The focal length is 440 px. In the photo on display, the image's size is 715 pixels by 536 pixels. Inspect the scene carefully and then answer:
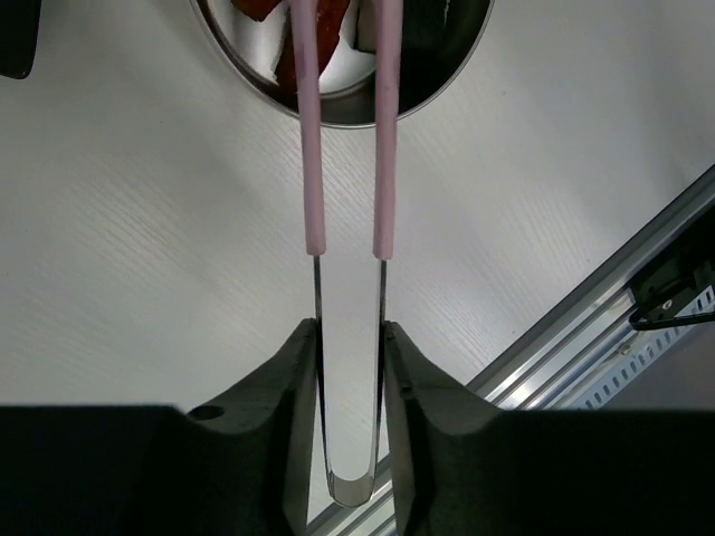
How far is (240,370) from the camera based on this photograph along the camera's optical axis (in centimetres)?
27.1

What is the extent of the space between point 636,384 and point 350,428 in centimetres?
30.7

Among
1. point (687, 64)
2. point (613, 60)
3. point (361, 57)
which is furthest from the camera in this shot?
point (687, 64)

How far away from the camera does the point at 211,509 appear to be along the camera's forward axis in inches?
1.50

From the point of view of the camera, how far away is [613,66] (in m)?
0.27

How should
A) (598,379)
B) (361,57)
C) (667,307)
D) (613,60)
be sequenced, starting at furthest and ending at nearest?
(598,379), (667,307), (613,60), (361,57)

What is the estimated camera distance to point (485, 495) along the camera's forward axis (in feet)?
0.14

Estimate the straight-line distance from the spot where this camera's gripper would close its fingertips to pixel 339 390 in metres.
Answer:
0.17

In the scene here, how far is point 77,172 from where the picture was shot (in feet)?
0.65

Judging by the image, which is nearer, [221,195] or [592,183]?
[221,195]

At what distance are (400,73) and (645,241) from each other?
0.888 ft

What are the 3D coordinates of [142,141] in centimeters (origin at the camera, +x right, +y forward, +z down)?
(-10.1, 20.2, -6.1)

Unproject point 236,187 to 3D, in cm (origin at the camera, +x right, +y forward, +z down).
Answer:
(-6.4, 22.5, -4.4)

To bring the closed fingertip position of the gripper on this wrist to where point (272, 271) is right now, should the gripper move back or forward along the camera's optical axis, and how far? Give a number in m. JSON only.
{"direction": "forward", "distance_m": 0.102}

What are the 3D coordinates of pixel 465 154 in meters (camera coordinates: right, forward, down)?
(0.064, 0.263, -0.071)

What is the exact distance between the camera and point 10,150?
0.612 ft

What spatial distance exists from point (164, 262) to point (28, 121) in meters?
0.08

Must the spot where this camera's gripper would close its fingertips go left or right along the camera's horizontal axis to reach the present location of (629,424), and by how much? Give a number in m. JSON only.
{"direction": "right", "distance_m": 0.023}

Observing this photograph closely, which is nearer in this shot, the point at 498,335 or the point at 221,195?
the point at 221,195

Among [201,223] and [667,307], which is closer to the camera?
[201,223]

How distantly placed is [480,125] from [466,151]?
17 millimetres

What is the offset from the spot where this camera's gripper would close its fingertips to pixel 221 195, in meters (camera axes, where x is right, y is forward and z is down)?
(-0.069, 0.075, -0.059)

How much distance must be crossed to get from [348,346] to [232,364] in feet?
0.24

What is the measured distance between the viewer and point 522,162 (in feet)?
0.92

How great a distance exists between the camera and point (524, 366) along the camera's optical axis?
0.36 metres

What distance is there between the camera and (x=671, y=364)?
0.44 meters
